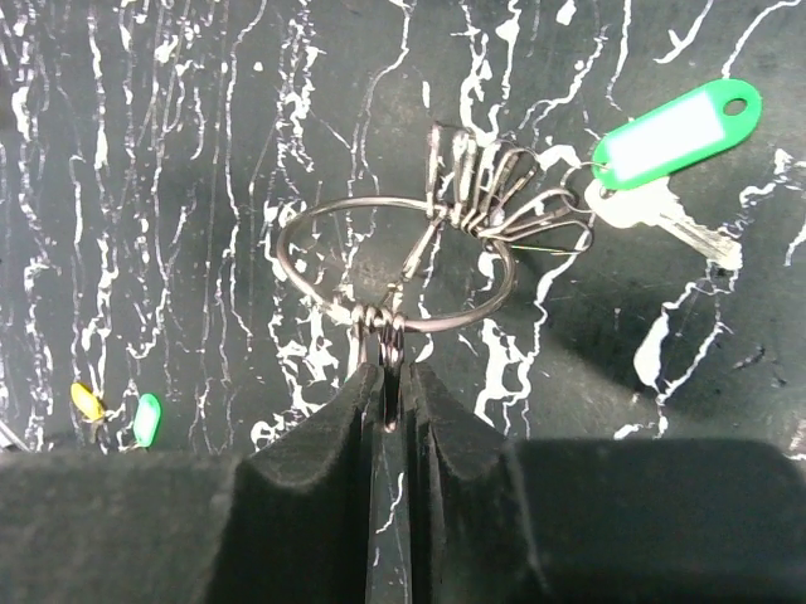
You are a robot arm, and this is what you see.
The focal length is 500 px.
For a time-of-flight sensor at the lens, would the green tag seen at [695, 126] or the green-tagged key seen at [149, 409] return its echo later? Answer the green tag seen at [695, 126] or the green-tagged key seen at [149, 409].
The green-tagged key.
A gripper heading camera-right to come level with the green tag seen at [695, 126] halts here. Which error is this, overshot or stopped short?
Stopped short.
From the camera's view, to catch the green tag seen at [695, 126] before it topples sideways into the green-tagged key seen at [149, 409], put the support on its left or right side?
Left.
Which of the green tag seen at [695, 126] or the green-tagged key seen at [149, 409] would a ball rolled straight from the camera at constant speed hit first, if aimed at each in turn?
The green tag.
